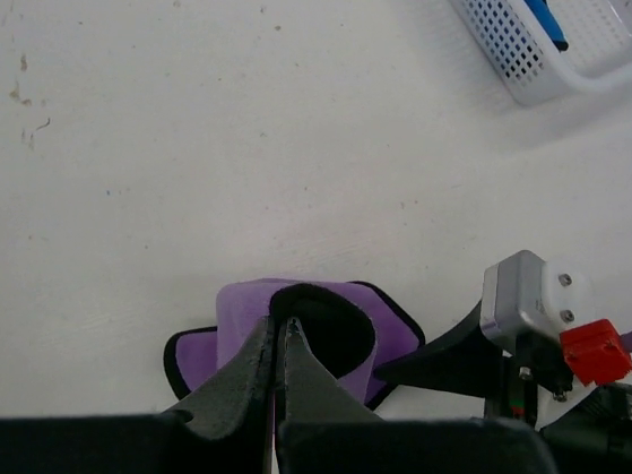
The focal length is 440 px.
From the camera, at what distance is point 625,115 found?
20.96 inches

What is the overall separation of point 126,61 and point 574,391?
461 mm

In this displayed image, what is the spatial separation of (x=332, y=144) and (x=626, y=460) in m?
0.346

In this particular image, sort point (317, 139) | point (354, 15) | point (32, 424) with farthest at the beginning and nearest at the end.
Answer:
point (354, 15) > point (317, 139) > point (32, 424)

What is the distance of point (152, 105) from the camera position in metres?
0.434

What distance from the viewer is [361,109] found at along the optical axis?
47.3 cm

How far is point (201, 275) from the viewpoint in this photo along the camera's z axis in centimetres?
40.7

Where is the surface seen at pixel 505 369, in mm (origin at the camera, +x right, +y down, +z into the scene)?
(111, 78, 258)

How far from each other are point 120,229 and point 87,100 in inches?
5.26

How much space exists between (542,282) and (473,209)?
0.294 m

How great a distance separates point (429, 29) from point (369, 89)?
0.110m

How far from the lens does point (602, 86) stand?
0.407 metres

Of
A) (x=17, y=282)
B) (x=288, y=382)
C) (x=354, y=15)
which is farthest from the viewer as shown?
(x=354, y=15)

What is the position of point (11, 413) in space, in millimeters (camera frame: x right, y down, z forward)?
(-255, 148, 355)

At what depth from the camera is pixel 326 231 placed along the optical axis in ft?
1.433

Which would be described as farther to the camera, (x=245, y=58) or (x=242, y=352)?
(x=245, y=58)

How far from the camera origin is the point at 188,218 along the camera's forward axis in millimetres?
416

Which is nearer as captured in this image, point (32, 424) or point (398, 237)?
point (32, 424)

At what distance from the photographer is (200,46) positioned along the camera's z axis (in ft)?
1.496

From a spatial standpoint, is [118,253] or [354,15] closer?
[118,253]

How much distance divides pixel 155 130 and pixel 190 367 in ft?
0.748

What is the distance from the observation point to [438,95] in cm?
49.3

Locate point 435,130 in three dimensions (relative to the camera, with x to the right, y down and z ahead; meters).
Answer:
(0.129, -0.115, 0.483)
